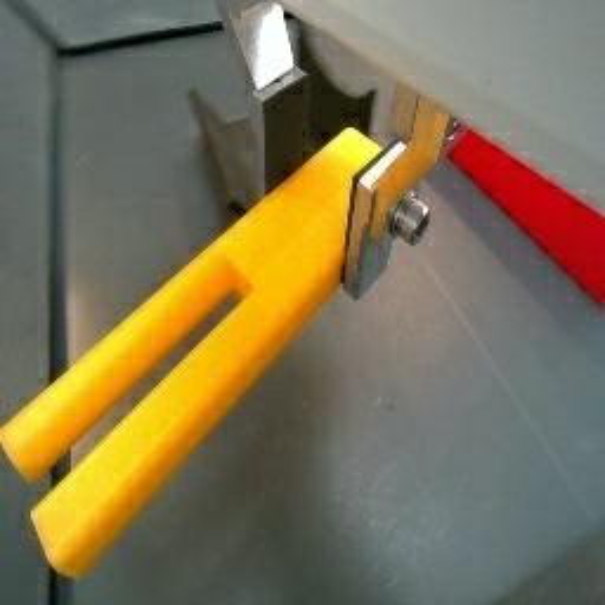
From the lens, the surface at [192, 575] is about 16.9cm away.
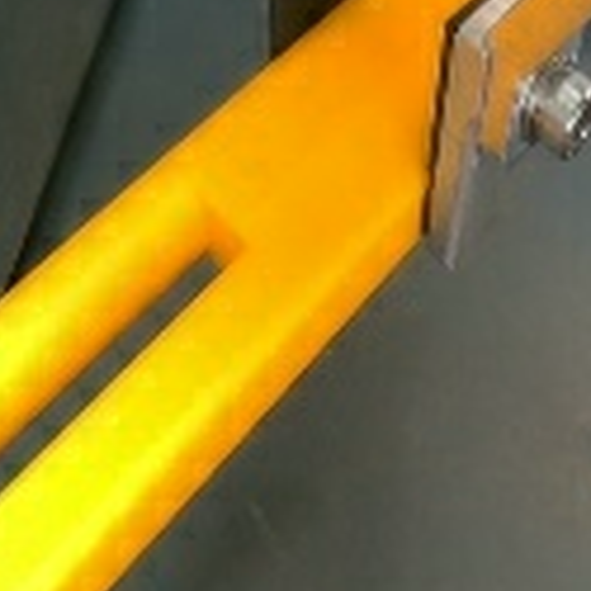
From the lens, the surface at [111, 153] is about 26.4cm away.
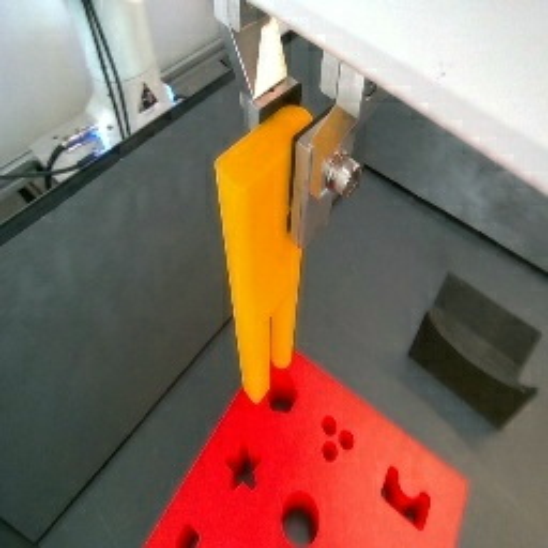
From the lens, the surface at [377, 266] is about 52.3cm away.
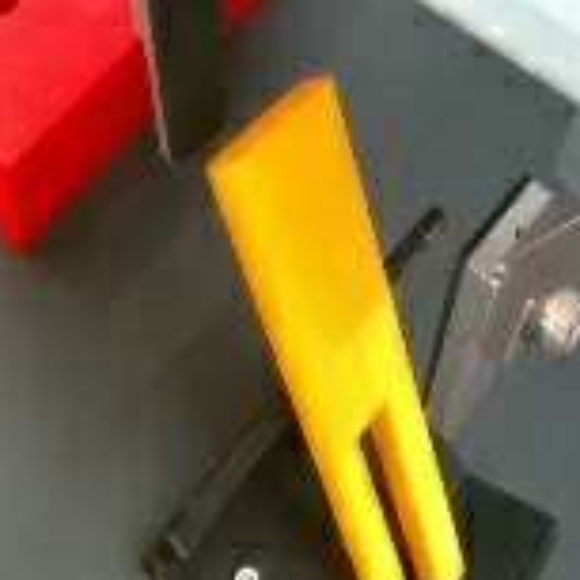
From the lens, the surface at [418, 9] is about 33.6cm away.
